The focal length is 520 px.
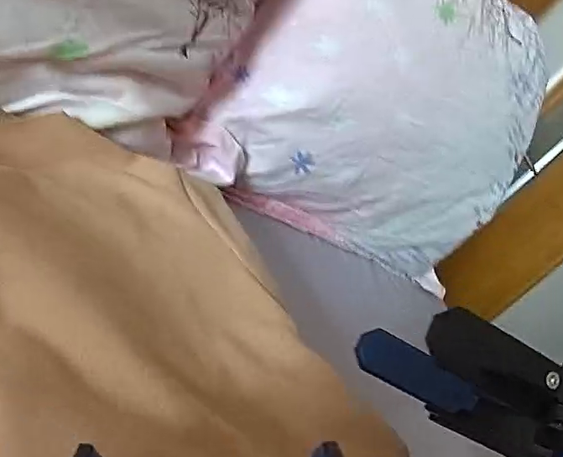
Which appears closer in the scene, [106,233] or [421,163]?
[106,233]

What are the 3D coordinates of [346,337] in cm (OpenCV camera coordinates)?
(5.8, 9.4, 44.1)

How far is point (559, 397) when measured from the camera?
0.435 ft

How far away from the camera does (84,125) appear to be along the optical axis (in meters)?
0.298

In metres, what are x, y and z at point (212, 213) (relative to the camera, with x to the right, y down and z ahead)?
(-0.041, -0.009, 0.307)

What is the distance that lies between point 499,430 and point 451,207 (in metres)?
0.421

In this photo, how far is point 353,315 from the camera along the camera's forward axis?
1.587 ft

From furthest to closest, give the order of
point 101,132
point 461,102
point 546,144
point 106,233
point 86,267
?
point 546,144
point 461,102
point 101,132
point 106,233
point 86,267

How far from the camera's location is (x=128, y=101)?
317 millimetres

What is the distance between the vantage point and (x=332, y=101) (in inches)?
16.46

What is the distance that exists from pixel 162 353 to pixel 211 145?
0.245 meters

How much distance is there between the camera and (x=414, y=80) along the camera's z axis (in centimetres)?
44.2

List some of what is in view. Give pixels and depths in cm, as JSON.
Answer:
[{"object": "tan folded garment", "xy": [78, 321], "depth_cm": 17.0}]

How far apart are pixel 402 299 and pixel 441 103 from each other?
262mm

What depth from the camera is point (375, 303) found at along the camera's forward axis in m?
0.551

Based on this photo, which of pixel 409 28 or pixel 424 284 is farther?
pixel 424 284

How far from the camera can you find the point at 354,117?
43.6 centimetres

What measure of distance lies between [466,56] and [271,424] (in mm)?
412
